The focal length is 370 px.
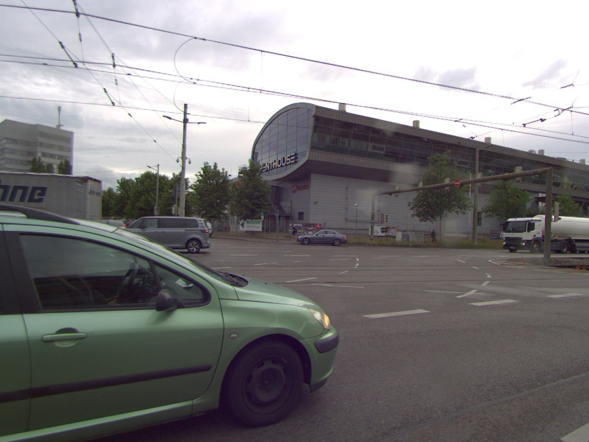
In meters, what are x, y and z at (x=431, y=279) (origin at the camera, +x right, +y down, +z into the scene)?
(4.60, 1.87, 12.46)

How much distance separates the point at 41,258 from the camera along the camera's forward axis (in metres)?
2.28

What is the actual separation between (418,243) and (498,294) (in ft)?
104

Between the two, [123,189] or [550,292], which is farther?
[123,189]

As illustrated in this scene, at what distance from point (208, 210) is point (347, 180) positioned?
20.6 metres

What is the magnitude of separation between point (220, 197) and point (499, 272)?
1604 inches

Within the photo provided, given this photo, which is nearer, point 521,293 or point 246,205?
point 521,293

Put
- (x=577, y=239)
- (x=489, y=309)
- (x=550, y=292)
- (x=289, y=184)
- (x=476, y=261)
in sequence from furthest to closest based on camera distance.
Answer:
(x=289, y=184), (x=577, y=239), (x=476, y=261), (x=550, y=292), (x=489, y=309)

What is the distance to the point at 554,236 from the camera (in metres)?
34.2

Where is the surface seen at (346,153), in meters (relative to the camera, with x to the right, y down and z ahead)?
(6.96, -8.72, 50.20)

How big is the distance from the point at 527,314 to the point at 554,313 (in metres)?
0.66

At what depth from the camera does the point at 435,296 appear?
342 inches

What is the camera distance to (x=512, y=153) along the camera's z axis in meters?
65.3

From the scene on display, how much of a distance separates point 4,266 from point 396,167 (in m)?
55.3

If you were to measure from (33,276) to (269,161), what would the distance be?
5626cm

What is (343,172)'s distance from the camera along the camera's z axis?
176 ft

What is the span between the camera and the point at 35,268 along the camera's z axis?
85.7 inches

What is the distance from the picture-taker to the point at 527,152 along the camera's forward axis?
67094mm

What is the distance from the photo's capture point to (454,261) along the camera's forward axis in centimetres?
1893

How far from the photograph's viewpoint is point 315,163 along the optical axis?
4965 centimetres

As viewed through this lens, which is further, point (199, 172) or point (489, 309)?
point (199, 172)

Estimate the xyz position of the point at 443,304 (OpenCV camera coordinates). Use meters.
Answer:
(3.12, 1.68, 7.76)

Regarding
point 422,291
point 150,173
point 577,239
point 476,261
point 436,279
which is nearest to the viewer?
point 422,291
